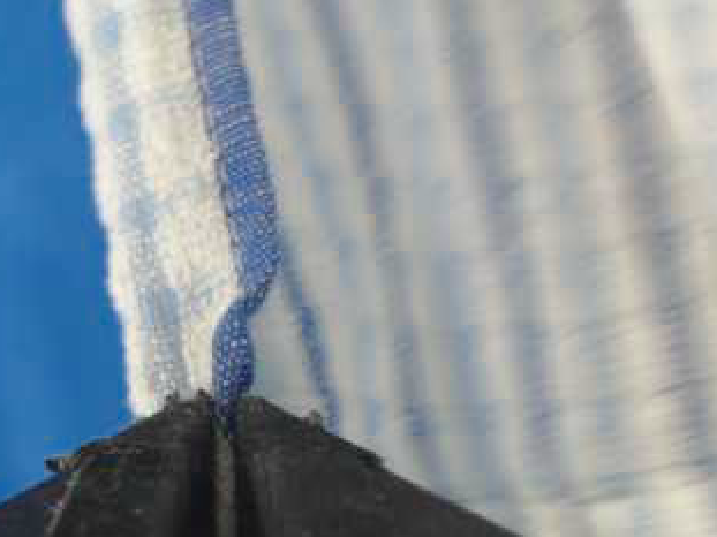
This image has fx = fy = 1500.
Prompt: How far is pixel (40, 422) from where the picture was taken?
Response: 10.1 in.

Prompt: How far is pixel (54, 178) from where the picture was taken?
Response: 10.5 in.

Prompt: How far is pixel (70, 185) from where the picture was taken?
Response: 10.5 in.

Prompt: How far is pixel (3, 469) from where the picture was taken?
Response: 10.0 in.

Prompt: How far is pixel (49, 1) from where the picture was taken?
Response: 10.9 in.

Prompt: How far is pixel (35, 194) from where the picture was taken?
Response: 10.5 in.

